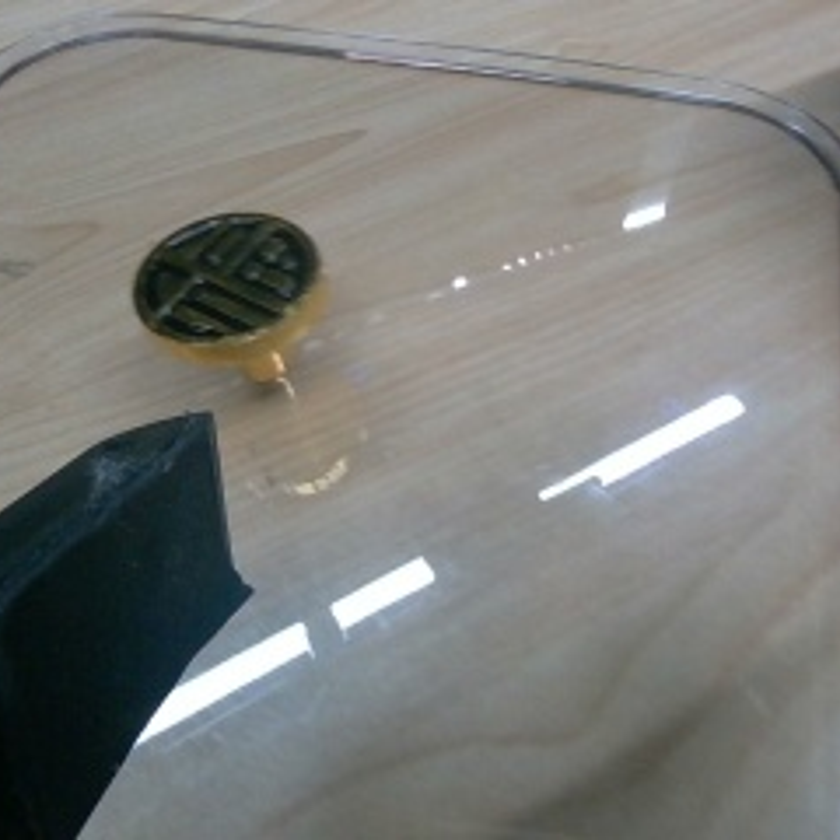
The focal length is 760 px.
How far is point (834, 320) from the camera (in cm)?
17.2
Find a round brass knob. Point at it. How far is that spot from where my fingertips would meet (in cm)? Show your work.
Where the fingertips would meet: at (590, 464), depth ≈ 11.2 cm
Round brass knob: at (229, 288), depth ≈ 13.0 cm
Forward = object depth − fingertip depth = 13.0 − 11.2 = 1.8 cm
Right of the fingertips ≈ -6.0 cm
Down from the fingertips ≈ -2.9 cm
Distance = √(forward² + right² + down²) = √(1.8² + (-6.0)² + (-2.9)²) = 6.9 cm
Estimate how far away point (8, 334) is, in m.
0.167
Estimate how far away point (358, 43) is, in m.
0.231
